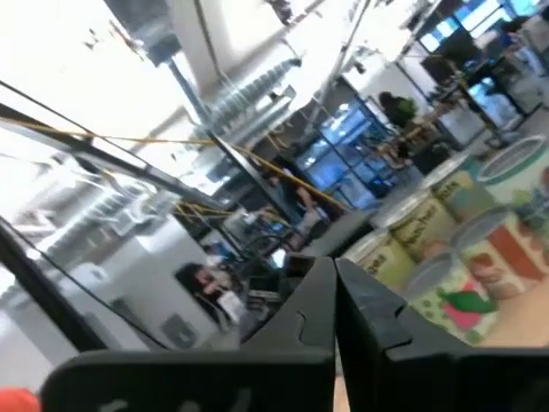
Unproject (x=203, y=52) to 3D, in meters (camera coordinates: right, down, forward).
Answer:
(-0.670, -1.462, 3.593)

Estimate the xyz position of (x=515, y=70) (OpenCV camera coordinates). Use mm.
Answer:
(2971, -1672, 4354)

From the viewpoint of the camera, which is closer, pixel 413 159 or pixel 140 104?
pixel 140 104

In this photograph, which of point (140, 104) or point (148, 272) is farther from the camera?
point (148, 272)

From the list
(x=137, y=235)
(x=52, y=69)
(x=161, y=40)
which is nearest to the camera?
(x=52, y=69)

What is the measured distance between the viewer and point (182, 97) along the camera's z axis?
3851 millimetres

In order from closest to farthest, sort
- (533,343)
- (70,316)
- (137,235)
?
(533,343)
(70,316)
(137,235)

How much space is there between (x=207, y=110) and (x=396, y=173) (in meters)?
2.412

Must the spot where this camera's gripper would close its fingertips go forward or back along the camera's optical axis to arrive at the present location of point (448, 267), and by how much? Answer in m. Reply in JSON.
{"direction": "forward", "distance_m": 0.187}

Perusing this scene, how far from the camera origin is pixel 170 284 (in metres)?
4.291

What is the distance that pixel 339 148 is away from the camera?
183.34 inches

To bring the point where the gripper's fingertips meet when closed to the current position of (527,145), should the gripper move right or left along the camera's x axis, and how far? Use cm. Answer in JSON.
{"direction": "right", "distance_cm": 21.5}

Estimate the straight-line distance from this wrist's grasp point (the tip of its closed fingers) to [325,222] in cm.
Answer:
161.7

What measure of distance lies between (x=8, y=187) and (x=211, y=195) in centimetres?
188.0

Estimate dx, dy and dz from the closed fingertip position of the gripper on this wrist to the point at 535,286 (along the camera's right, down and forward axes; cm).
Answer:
(19.7, 4.7, 18.0)

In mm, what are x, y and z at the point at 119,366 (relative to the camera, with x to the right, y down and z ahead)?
(-15, 15, 36)

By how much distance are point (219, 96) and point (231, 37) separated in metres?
0.726

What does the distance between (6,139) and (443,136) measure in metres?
4.399

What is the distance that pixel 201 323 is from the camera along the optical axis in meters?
4.259

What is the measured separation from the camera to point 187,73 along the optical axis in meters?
3.621

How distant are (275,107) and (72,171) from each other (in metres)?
2.378

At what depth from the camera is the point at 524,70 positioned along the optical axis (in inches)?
171.07

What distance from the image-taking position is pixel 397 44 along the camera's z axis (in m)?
4.463

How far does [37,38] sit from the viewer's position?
2.398 meters

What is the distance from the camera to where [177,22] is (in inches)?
121.45

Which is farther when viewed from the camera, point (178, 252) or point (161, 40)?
point (178, 252)

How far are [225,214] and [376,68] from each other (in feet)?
8.441
